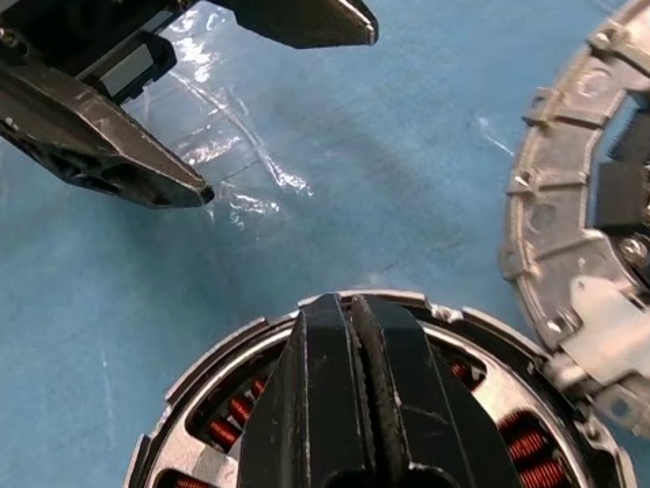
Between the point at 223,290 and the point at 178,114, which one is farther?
the point at 178,114

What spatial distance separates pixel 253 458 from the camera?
6.5 cm

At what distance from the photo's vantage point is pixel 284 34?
14.9 cm

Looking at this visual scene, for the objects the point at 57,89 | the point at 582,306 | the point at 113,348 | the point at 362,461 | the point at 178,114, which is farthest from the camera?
the point at 178,114

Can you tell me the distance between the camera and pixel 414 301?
0.113 m

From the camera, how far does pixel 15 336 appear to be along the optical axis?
0.199m

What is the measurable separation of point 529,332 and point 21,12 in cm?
15.8

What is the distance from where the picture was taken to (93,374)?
177 millimetres

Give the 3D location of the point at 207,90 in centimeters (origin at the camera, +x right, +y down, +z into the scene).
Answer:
(-6.0, -7.8, 27.0)

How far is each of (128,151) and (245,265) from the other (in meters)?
0.082

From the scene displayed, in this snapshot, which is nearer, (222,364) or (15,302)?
(222,364)

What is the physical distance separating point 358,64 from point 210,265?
120mm

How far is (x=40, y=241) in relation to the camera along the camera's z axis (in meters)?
0.233

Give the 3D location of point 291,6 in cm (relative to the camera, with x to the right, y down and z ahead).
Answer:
(-0.9, -6.2, 14.1)

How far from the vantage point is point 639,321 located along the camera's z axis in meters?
0.090

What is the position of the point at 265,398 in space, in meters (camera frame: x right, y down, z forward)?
(-0.008, 0.022, 0.073)

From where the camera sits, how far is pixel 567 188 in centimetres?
10.9

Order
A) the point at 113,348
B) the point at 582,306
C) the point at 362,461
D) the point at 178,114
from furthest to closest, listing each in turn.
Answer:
the point at 178,114
the point at 113,348
the point at 582,306
the point at 362,461

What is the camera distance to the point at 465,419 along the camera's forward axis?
6.6cm

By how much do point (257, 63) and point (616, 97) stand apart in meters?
0.200

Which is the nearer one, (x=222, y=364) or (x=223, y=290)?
(x=222, y=364)

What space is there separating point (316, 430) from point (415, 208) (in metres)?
0.131

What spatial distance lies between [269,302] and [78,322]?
0.252 ft
